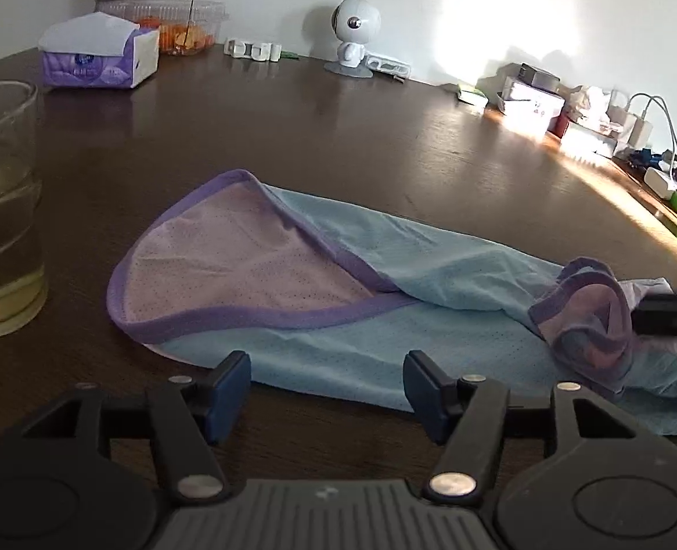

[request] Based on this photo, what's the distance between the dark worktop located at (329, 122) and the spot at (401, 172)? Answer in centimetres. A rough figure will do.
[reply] 12
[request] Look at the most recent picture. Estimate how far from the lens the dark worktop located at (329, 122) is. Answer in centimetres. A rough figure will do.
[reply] 45
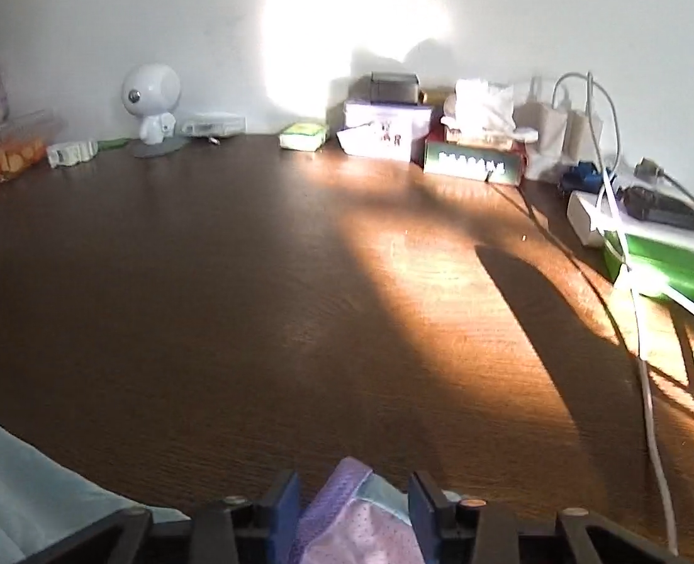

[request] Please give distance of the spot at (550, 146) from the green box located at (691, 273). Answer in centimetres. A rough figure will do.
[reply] 24
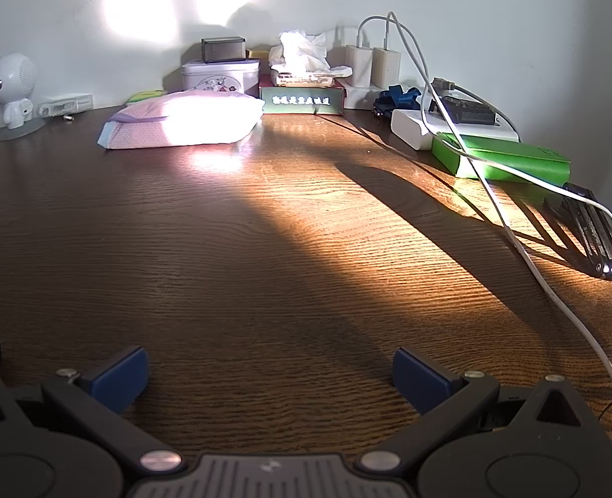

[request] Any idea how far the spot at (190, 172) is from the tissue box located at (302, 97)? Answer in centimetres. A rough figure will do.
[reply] 20
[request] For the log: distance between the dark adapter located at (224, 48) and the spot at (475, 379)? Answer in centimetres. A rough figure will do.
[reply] 48
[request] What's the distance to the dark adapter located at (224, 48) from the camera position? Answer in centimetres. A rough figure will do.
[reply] 43
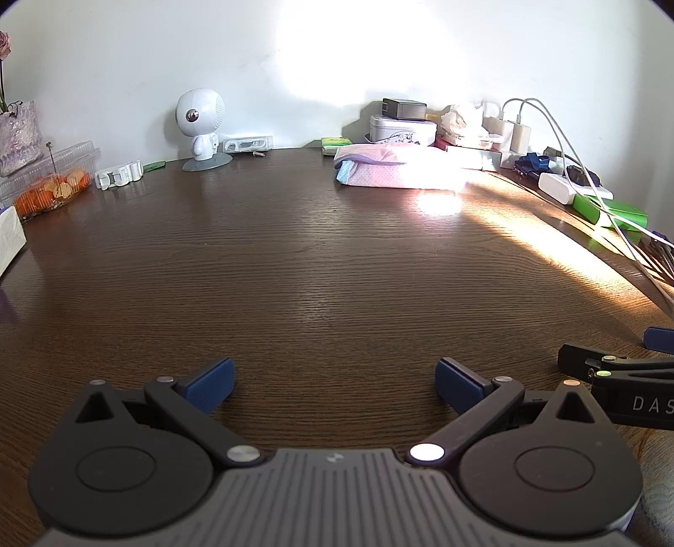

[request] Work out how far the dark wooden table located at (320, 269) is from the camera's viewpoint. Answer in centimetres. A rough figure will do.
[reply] 23
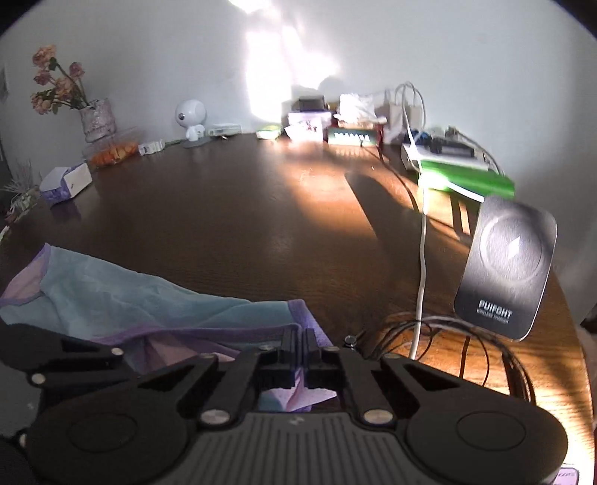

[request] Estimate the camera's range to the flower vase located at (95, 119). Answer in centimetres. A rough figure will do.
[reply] 69
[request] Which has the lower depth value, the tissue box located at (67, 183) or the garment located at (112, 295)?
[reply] garment
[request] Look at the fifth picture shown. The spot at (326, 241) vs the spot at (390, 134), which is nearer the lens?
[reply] spot at (326, 241)
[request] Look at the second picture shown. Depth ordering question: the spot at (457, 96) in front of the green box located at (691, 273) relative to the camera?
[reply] no
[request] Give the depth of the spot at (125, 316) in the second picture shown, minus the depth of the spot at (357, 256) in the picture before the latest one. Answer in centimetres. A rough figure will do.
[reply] 5
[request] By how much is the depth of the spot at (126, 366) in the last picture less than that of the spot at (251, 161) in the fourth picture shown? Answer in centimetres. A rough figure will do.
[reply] 32
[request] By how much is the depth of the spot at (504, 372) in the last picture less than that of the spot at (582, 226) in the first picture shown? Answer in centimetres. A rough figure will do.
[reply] 23
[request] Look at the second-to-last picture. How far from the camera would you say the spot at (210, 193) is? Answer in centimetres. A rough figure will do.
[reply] 35
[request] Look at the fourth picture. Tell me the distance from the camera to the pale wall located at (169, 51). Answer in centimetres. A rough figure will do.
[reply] 38
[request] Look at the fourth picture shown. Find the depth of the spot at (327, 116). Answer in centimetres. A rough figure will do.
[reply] 50
